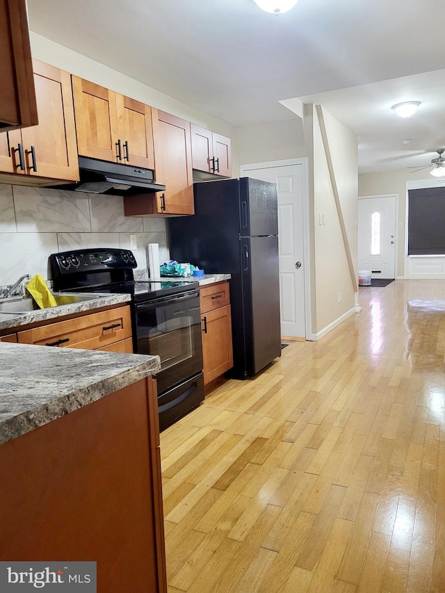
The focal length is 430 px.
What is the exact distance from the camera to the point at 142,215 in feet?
10.6

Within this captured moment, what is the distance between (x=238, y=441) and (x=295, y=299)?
259 centimetres

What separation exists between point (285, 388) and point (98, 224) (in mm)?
1879

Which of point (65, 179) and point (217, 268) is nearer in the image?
point (65, 179)

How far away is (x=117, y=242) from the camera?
324 centimetres

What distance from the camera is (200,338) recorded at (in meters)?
3.13

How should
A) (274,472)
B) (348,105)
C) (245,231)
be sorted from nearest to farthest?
(274,472), (245,231), (348,105)

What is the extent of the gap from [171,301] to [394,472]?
62.5 inches

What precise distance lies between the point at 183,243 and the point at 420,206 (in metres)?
7.97

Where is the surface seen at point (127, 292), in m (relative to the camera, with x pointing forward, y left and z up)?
(2.57, 0.56, 0.02)

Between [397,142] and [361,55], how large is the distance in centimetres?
427

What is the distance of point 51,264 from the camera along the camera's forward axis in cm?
268

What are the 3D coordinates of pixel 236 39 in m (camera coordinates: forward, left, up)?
(2.69, -0.08, 1.59)

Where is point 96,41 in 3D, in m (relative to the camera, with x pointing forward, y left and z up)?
(2.66, 0.77, 1.57)

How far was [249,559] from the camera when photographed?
1.61m

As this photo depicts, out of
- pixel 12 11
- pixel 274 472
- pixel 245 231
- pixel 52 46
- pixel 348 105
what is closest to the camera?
pixel 12 11

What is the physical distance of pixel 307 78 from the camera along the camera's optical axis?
341 centimetres

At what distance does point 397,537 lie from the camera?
5.53 feet

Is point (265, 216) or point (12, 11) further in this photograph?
point (265, 216)

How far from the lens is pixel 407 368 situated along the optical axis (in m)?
3.77

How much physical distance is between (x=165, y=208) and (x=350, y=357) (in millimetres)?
2286

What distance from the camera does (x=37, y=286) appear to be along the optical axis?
2361 millimetres
